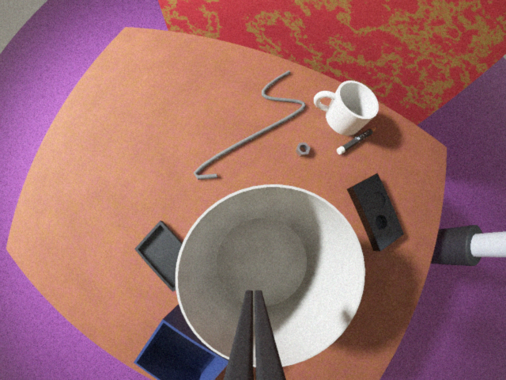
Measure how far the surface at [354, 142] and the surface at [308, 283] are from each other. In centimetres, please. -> 23.3
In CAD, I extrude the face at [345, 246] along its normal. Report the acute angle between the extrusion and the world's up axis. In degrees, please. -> 87
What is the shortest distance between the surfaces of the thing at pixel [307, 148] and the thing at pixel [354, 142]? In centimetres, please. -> 4.7
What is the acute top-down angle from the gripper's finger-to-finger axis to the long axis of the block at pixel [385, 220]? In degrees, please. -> 67
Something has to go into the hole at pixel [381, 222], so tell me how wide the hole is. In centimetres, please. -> 2.3
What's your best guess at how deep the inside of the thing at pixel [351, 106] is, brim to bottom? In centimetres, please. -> 6.1
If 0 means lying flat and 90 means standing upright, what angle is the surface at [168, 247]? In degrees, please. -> 0
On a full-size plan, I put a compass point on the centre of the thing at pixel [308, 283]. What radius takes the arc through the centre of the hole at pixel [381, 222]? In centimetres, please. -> 18.9
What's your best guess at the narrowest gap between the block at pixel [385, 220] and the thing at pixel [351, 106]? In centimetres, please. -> 7.6
